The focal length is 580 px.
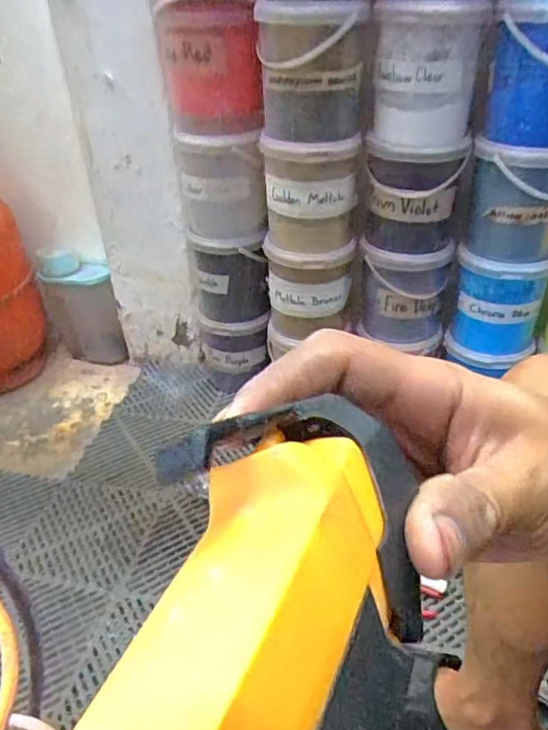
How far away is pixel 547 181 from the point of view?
2.681 feet

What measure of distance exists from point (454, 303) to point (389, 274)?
0.120 m

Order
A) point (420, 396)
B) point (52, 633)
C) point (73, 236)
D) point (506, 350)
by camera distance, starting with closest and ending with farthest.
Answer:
point (420, 396) → point (52, 633) → point (506, 350) → point (73, 236)

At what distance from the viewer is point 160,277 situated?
118.4 centimetres

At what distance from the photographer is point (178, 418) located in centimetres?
112.7

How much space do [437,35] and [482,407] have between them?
757 millimetres

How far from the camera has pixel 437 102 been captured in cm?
82.9

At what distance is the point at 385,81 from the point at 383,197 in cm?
15.7

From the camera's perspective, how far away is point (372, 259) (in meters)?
0.969

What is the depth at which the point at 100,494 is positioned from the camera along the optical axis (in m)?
0.998

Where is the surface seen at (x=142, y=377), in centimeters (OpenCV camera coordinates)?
(-29.3, 3.1, 129.9)

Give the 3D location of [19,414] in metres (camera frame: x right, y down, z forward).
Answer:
(-0.526, 0.105, 1.212)

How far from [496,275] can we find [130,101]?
2.323 feet

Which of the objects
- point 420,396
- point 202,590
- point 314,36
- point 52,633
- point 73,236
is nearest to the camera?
point 202,590

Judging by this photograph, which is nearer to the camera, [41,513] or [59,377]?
[41,513]

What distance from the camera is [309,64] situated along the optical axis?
2.818ft

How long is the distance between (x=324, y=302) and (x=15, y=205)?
0.762 meters

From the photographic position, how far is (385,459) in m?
0.148

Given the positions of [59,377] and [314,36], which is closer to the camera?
[314,36]

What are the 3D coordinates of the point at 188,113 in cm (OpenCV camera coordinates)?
(-13.6, -40.4, 97.2)

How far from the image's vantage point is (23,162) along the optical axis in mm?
1220

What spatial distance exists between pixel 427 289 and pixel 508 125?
265mm

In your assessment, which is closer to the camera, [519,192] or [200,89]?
[519,192]
